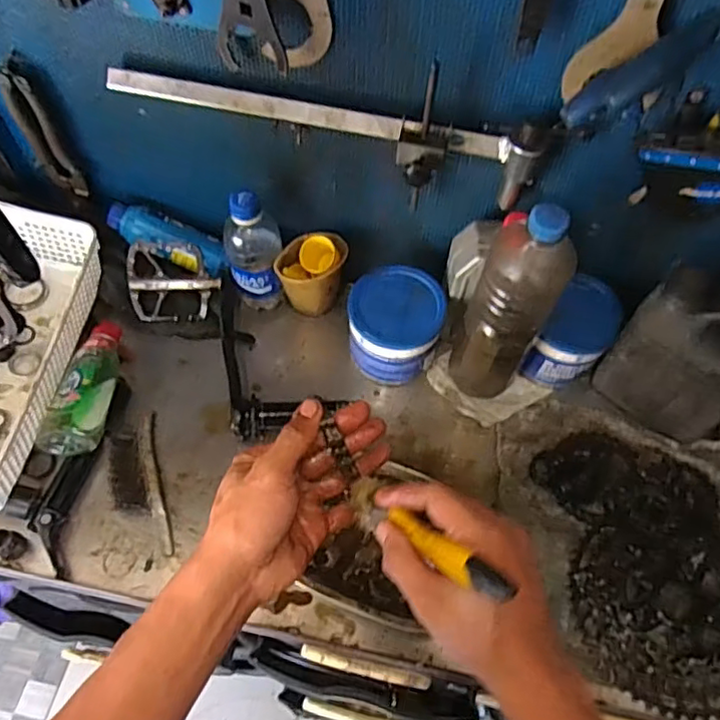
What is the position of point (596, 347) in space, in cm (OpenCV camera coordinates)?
(25.3, -1.3, 66.2)

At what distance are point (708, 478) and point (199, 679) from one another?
21.89 inches

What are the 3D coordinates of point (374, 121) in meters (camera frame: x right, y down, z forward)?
(0.013, -0.212, 0.564)

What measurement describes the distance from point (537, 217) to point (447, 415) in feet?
0.902

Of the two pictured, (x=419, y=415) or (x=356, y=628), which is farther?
(x=419, y=415)

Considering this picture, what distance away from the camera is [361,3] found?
0.508 meters

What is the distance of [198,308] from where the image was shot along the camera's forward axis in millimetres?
741

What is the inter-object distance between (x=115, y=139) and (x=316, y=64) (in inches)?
10.58

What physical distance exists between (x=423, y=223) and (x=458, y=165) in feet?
0.269

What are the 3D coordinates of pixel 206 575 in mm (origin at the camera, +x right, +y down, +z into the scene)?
(-95, 133, 377)

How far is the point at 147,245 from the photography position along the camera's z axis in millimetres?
713

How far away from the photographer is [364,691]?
0.784 metres

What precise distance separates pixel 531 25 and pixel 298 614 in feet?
1.752

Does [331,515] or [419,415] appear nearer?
[331,515]

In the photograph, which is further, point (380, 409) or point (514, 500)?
point (380, 409)

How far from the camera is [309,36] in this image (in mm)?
529

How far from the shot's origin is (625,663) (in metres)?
0.553

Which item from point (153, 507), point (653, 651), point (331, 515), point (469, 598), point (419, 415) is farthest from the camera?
point (419, 415)

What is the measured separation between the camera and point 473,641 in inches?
13.87

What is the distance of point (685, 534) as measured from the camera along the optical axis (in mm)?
617

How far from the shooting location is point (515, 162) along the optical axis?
22.10 inches

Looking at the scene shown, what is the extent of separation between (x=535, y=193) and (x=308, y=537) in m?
0.402

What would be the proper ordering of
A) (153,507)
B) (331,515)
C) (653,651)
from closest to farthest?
1. (331,515)
2. (653,651)
3. (153,507)
